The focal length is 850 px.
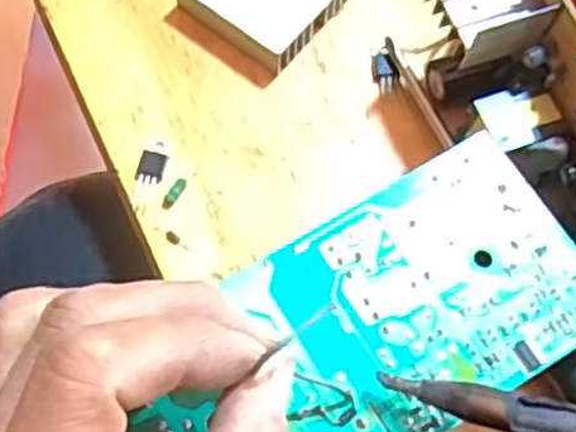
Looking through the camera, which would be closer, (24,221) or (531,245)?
(531,245)

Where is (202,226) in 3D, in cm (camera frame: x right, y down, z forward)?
(-3.1, 0.4, 31.1)

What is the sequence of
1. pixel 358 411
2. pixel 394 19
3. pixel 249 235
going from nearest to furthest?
pixel 358 411 < pixel 249 235 < pixel 394 19

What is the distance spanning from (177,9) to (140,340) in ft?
0.633

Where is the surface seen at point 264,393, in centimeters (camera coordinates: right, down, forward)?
(-0.6, 4.3, 20.9)

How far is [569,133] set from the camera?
11.45 inches

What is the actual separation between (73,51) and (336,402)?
0.179m

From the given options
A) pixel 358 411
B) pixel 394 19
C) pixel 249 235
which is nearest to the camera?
pixel 358 411

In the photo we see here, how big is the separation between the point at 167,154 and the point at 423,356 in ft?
0.411

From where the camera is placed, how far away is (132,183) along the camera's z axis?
0.315 m

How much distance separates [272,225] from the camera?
31.1 cm

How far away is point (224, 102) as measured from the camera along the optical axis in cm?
32.8

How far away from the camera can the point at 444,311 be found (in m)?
0.259

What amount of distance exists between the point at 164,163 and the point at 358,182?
0.073 metres

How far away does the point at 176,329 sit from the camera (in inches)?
7.56

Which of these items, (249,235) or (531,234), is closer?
(531,234)

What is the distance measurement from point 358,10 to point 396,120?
51mm

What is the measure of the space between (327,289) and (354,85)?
10.3 centimetres

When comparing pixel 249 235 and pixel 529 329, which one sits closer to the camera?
pixel 529 329

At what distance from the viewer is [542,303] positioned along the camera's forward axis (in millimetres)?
260

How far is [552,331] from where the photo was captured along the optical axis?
0.257m

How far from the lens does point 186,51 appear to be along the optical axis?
0.335m

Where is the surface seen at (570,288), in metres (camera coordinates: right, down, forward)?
(0.085, 0.022, 0.261)
